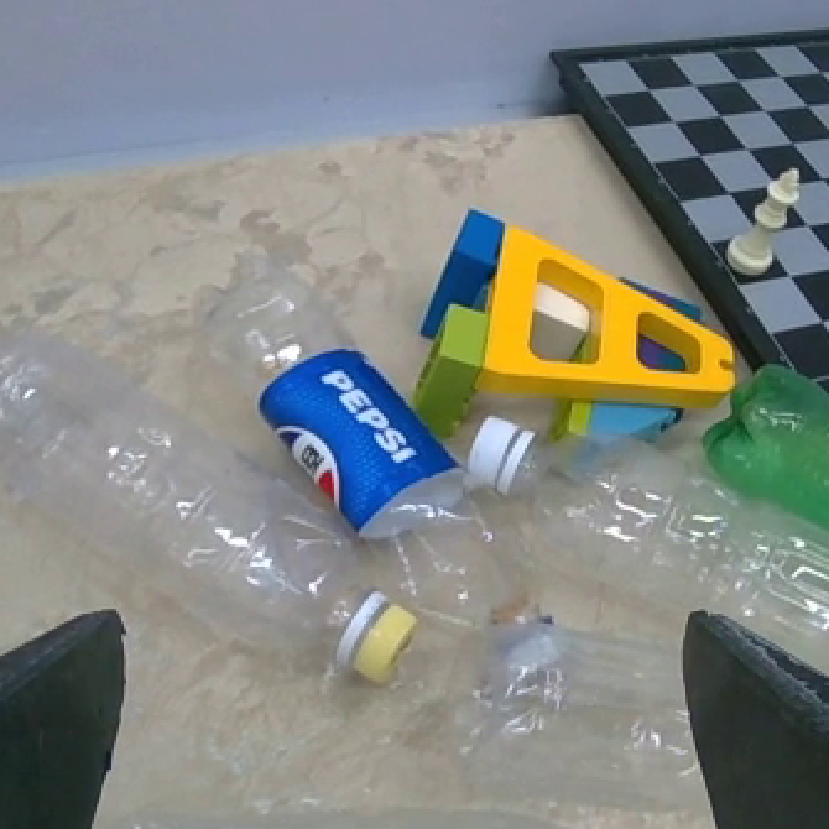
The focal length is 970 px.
**Splitting the picture with one vertical line so the white cap located at <501, 446> and the green bottle located at <788, 446> land on different sides, which side gets the white cap located at <501, 446>: left or right?**
left

**Which has fewer pixel columns between it and the image's left edge: the yellow cap located at <384, 639> or the green bottle located at <788, 446>?**
the yellow cap

**Rotating the picture 90 degrees counterclockwise, which would sit farther right, the yellow cap located at <384, 639> or the green bottle located at <788, 446>?**
the yellow cap

